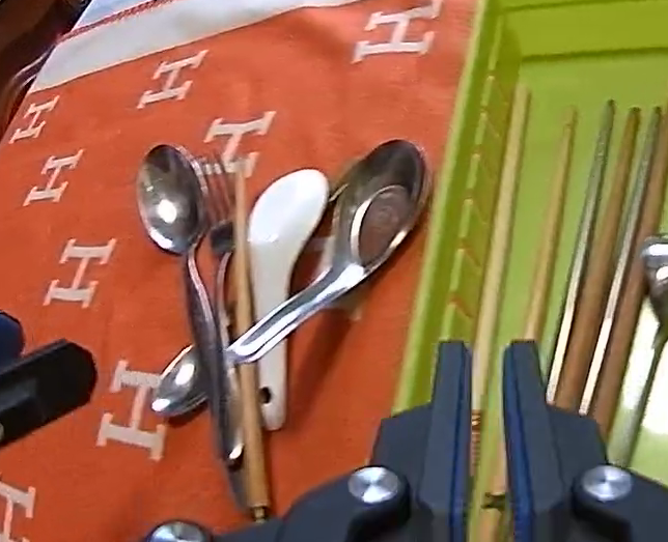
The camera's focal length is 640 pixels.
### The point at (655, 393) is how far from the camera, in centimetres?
18.8 centimetres, roughly.

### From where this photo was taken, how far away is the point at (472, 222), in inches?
I'd estimate 8.8 inches.

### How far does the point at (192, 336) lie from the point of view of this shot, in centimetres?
29.4 centimetres or so.

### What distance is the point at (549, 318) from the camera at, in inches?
It's about 8.6 inches away.

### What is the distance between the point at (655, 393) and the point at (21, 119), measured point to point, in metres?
It comes to 0.545 metres.

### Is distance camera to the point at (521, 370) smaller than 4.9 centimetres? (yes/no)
no

